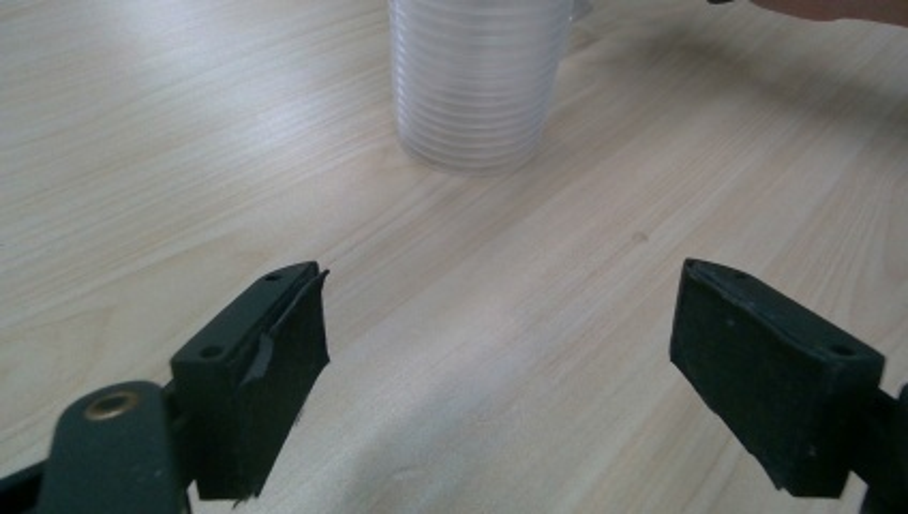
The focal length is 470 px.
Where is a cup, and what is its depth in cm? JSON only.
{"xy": [478, 48], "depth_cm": 16.3}
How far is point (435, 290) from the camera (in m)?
0.170
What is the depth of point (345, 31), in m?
0.278
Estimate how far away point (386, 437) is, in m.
0.138
